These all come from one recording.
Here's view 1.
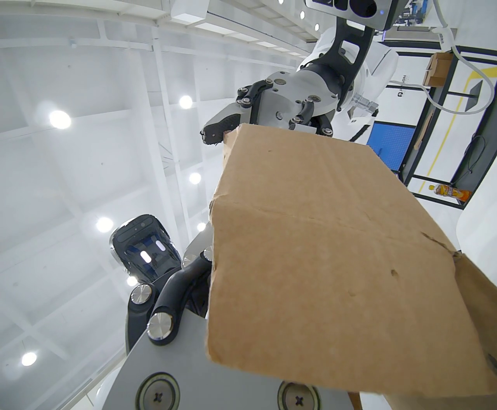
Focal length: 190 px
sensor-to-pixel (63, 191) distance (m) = 3.2
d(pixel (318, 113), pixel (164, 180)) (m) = 4.2
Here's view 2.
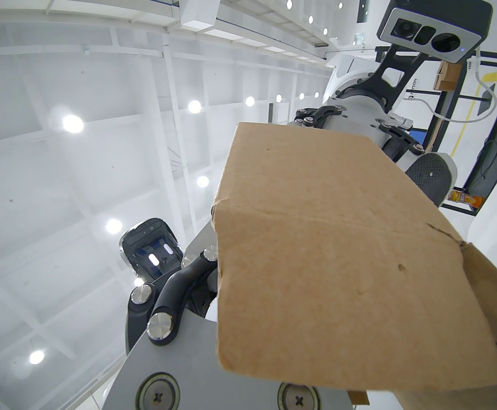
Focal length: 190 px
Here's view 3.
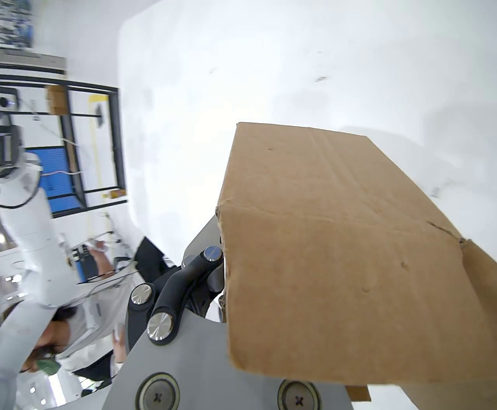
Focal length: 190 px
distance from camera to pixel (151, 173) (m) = 0.5
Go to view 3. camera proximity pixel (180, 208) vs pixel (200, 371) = pixel (200, 371)
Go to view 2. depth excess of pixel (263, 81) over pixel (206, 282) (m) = 4.9
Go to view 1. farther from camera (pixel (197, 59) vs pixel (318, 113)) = pixel (197, 59)
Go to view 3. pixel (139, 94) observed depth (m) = 0.5
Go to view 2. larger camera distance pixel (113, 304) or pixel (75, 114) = pixel (113, 304)
